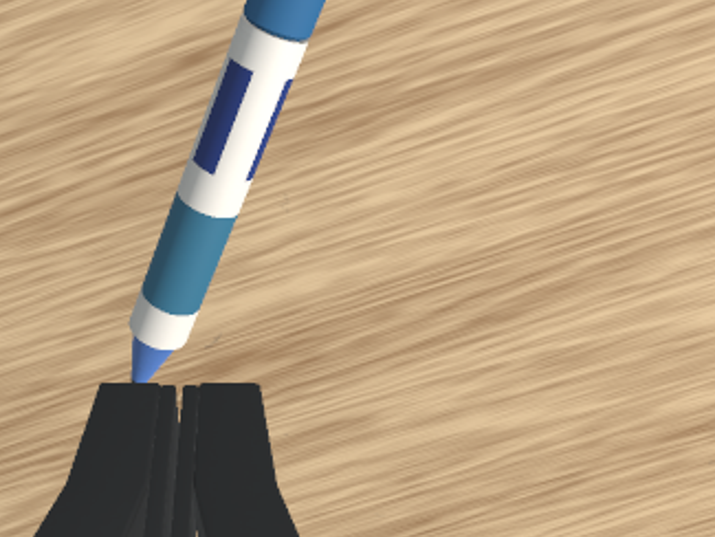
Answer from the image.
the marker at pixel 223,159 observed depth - 17.0 cm.
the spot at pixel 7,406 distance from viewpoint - 21.3 cm.
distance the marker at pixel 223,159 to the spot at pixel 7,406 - 9.6 cm.
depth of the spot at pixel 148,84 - 17.3 cm.
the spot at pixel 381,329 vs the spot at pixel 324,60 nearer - The spot at pixel 324,60.
